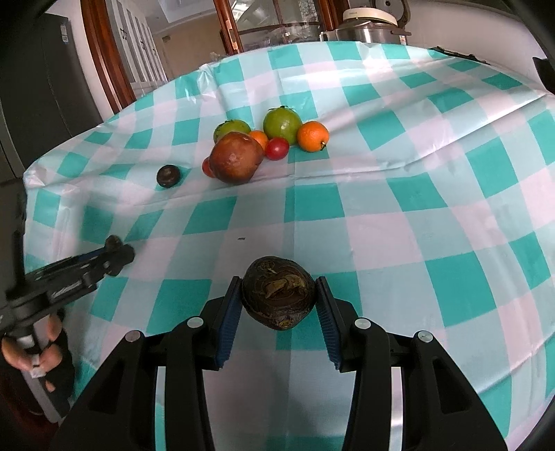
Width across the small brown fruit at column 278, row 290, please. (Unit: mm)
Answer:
41 mm
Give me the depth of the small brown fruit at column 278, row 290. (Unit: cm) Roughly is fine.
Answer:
10 cm
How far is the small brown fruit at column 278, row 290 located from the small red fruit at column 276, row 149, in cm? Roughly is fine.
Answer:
22 cm
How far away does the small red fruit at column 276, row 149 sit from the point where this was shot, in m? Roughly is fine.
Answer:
0.28 m
